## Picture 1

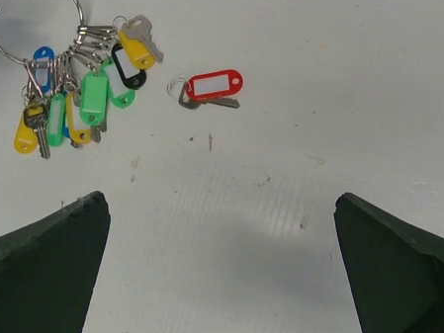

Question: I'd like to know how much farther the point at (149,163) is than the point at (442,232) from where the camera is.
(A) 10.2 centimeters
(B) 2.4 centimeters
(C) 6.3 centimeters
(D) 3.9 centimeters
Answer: (C) 6.3 centimeters

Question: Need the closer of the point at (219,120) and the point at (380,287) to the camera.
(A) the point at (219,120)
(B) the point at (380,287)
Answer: (B) the point at (380,287)

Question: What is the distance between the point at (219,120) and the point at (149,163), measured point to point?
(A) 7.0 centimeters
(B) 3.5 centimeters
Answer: (A) 7.0 centimeters

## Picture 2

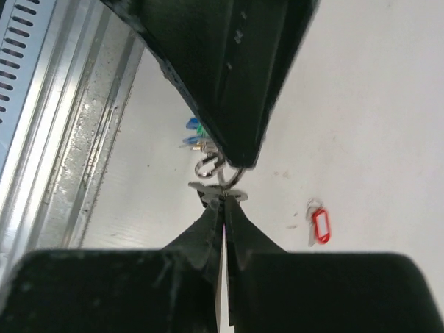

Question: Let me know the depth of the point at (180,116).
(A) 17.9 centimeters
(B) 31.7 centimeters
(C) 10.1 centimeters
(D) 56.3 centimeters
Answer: (B) 31.7 centimeters

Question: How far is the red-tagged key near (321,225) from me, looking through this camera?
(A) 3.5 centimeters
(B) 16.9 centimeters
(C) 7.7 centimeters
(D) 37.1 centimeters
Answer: (D) 37.1 centimeters

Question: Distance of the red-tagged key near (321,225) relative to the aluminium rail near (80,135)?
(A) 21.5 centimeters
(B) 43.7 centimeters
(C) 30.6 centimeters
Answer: (C) 30.6 centimeters

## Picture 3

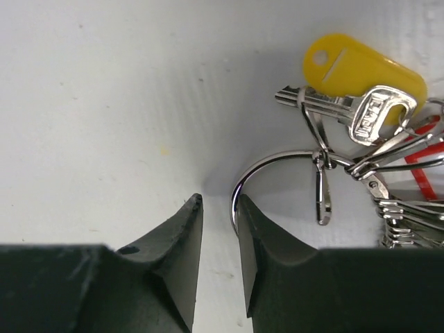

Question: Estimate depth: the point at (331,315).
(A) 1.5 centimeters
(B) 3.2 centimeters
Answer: (B) 3.2 centimeters

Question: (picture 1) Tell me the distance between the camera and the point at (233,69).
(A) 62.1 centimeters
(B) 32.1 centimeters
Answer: (B) 32.1 centimeters

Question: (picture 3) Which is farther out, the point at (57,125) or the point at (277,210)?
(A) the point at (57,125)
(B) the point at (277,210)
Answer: (A) the point at (57,125)

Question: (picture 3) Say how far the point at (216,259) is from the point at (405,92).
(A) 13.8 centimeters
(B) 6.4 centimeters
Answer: (A) 13.8 centimeters

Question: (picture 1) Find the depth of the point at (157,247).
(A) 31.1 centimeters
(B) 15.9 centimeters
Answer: (A) 31.1 centimeters

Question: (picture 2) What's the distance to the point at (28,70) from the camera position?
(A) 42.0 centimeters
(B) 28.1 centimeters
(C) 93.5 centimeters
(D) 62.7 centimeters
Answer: (B) 28.1 centimeters

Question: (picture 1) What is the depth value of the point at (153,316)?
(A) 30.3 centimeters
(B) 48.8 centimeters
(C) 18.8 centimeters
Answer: (A) 30.3 centimeters

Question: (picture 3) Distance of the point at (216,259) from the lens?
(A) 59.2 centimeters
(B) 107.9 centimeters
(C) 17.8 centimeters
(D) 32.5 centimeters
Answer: (C) 17.8 centimeters

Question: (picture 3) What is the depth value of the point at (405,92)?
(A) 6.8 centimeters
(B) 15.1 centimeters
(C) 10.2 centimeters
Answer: (C) 10.2 centimeters

